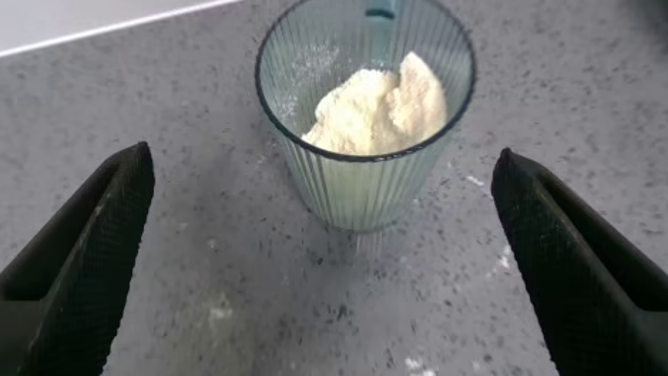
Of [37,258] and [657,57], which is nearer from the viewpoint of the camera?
[37,258]

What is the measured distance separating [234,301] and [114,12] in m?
0.233

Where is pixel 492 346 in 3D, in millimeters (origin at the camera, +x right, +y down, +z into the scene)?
(78, 80, 242)

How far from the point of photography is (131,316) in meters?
0.250

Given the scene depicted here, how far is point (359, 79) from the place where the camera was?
0.791ft

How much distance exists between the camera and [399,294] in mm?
253

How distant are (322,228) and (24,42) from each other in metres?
0.273

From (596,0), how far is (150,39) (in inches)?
12.22

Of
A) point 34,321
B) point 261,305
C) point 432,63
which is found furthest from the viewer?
point 261,305

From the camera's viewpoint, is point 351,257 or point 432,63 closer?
point 432,63

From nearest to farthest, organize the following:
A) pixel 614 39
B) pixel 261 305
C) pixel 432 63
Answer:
pixel 432 63 → pixel 261 305 → pixel 614 39

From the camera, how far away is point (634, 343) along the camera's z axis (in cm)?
7.7

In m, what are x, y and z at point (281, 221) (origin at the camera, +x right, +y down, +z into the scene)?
(-0.032, 0.020, 0.270)

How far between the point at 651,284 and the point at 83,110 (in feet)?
1.076

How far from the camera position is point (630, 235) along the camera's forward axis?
0.262 meters

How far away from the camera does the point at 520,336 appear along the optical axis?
243mm

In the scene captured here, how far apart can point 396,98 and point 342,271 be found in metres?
0.099

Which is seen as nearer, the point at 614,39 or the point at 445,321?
the point at 445,321

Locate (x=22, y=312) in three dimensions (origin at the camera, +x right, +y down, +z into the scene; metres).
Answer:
(-0.049, 0.019, 0.066)

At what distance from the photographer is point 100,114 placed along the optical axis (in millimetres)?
304

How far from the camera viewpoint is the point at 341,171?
178 mm

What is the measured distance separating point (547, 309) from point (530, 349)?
160mm

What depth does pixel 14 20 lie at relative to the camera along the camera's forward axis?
1.008 feet
